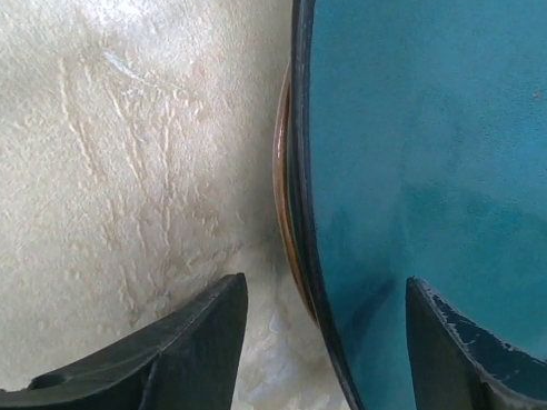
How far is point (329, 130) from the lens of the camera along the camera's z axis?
0.126 m

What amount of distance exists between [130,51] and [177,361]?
81mm

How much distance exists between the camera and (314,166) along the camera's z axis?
0.126 metres

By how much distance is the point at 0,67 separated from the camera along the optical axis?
12.0 centimetres

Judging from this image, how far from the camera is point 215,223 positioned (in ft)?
0.490

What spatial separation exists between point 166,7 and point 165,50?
0.036 feet

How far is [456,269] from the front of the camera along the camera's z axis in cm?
15.9

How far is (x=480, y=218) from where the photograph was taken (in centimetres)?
16.0

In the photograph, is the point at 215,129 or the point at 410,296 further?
the point at 215,129

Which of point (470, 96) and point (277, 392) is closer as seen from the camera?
point (470, 96)

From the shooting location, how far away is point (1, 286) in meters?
0.132

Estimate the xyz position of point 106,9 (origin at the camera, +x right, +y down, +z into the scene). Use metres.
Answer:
(-0.040, -0.048, 0.124)

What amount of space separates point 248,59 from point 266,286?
72 millimetres

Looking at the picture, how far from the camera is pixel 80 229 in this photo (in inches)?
5.33

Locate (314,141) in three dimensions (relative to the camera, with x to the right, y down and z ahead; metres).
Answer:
(0.011, -0.016, 0.124)

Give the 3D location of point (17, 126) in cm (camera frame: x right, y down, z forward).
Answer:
(-6.0, -1.9, 12.4)

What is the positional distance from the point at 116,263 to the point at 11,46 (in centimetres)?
5.9

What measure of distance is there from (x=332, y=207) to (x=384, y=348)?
52mm

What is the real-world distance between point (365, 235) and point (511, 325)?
8.6 centimetres

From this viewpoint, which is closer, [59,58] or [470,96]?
[59,58]

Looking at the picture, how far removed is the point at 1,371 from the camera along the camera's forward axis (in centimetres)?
13.7

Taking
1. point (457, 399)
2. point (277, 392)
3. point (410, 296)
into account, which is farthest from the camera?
point (277, 392)

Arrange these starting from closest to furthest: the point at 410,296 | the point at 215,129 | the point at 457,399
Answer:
the point at 457,399 → the point at 410,296 → the point at 215,129
